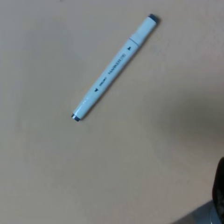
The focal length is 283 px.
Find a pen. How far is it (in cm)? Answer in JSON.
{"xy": [114, 67], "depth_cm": 33.1}
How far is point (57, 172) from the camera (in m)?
0.362
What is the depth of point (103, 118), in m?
0.349
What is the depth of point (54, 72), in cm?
35.2
